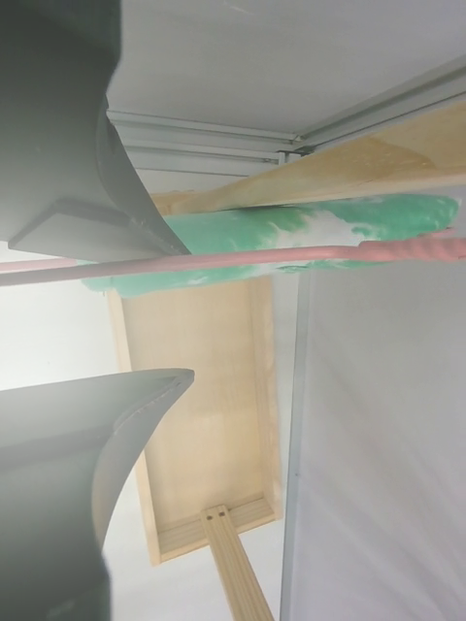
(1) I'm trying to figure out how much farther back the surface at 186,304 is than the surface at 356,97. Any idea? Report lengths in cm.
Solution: 11.7
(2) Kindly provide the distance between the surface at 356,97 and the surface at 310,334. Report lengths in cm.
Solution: 37.8
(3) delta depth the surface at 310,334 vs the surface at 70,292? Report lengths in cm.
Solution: 16.4
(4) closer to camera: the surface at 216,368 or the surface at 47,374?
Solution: surface at 47,374
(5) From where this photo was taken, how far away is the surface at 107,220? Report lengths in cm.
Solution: 8.1
